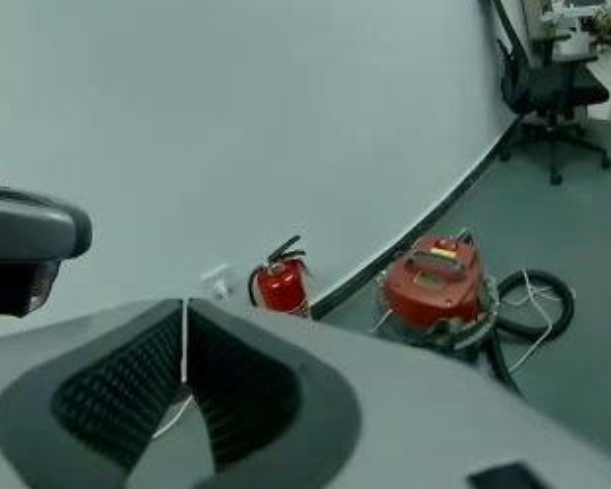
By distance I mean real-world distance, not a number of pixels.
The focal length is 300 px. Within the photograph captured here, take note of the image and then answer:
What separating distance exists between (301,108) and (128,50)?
526 mm

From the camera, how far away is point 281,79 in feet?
2.506

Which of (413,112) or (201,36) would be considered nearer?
(201,36)

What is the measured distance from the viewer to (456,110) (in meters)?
1.394

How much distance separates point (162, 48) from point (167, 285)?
65.5cm

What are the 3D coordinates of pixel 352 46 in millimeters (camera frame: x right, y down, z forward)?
(202, -628, 879)

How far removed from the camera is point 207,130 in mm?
688

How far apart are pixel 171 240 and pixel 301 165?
451 mm

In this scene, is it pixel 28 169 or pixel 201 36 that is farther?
pixel 201 36

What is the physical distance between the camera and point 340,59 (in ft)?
2.848

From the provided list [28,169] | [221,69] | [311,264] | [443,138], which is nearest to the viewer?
[28,169]

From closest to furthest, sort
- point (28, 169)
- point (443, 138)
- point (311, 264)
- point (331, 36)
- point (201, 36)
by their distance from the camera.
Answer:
point (28, 169) < point (201, 36) < point (331, 36) < point (311, 264) < point (443, 138)

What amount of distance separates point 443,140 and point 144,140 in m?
1.311

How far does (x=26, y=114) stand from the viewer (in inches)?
15.82

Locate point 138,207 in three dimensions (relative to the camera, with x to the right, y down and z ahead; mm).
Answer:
(-409, -78, 658)

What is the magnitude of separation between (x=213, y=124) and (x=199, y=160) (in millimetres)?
101

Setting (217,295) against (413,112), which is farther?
(413,112)

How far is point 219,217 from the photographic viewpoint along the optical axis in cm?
81.0

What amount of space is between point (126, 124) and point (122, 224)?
0.858ft

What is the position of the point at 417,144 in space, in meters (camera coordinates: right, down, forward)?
(0.486, -0.387, 1.253)

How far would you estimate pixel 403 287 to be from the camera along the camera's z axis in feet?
2.422

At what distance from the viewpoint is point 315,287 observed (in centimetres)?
117.1

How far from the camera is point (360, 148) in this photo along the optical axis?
1048 mm
